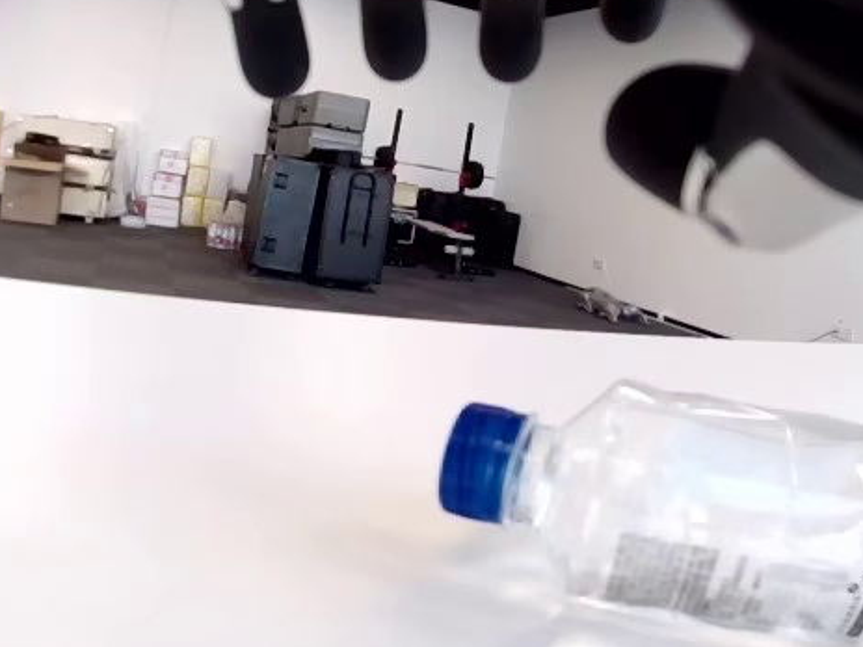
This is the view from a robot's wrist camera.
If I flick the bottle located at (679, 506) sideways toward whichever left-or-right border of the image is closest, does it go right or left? right
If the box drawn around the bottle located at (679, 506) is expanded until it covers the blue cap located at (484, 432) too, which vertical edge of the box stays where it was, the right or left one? right
